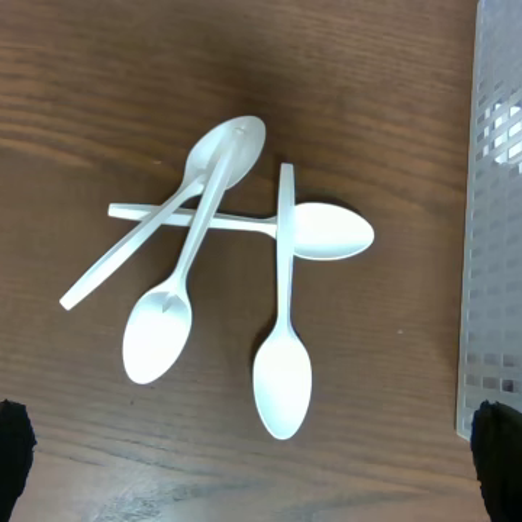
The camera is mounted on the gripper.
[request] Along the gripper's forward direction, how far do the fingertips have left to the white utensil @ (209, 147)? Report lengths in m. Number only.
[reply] 0.233
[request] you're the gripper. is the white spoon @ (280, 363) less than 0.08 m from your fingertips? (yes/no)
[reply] No
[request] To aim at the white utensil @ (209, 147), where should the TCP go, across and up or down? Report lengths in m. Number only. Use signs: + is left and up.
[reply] (0.023, 0.005)
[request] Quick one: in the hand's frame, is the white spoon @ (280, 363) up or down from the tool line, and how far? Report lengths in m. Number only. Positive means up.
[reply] -0.108
